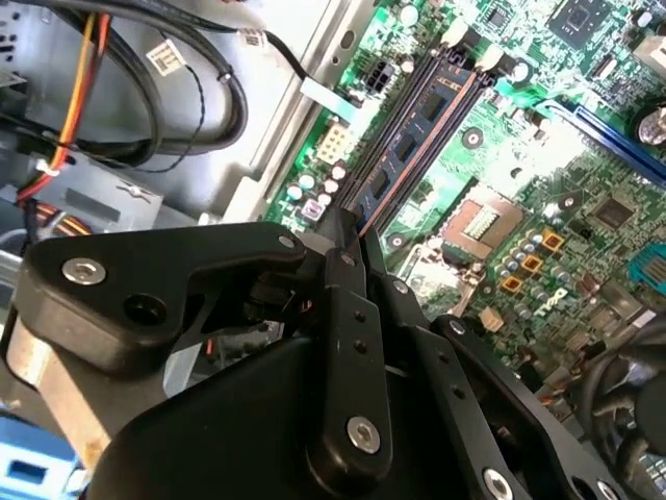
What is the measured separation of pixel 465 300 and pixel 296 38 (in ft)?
0.619

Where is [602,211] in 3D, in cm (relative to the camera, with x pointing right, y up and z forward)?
(16.5, 2.3, 24.9)

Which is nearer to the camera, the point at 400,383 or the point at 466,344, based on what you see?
the point at 400,383

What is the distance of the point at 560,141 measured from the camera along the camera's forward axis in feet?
0.750

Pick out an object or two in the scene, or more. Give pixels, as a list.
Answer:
- ram (415, 129)

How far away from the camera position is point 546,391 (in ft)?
0.938

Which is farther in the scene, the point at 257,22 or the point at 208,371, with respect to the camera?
the point at 208,371

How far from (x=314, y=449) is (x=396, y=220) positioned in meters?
0.203

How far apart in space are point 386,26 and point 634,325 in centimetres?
22.4

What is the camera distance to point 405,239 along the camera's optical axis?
26.0 centimetres

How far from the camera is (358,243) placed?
140 millimetres

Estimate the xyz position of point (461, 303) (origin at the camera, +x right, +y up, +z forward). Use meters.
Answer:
(0.086, -0.036, 0.272)

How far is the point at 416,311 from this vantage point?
11.6cm

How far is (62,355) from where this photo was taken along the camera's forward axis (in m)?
0.065

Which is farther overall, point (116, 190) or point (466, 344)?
point (116, 190)

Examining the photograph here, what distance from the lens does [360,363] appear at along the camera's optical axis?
3.02 inches

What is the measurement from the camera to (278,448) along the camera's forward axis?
6.1cm

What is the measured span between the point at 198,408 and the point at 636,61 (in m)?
0.260
